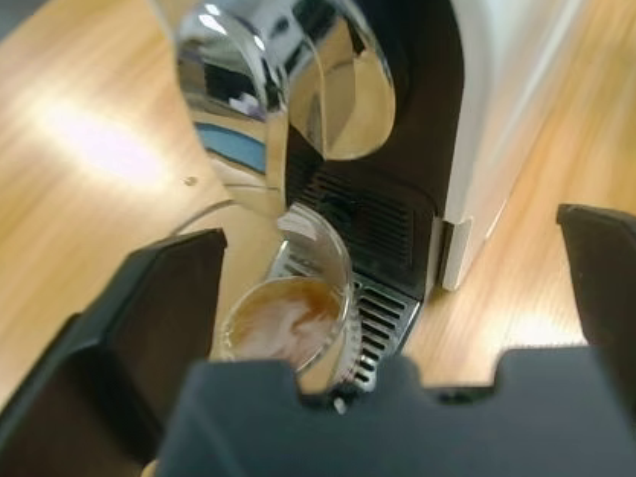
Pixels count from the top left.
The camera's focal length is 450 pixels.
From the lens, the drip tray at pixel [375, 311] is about 9.1 in away.
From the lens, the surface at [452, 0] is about 3.5 in away.
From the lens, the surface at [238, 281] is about 10.9 in away.
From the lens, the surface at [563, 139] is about 11.5 in away.
